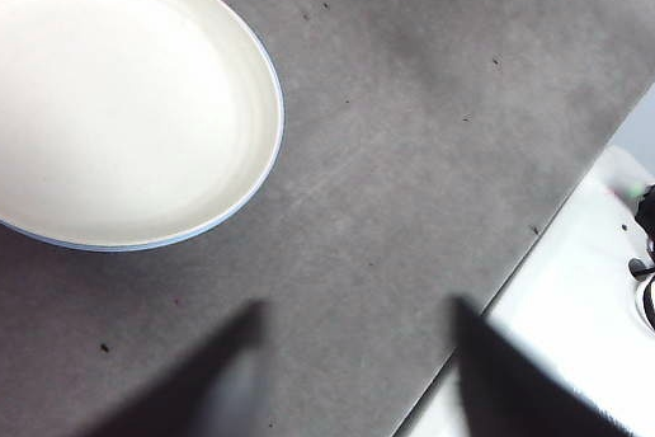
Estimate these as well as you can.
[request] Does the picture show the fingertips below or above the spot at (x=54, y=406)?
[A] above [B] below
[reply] A
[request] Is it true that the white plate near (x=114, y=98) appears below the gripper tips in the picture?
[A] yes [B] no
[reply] B
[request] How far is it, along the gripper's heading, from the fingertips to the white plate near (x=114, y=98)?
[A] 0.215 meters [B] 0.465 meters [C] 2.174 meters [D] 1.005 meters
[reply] A
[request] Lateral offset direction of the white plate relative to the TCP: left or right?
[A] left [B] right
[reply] A
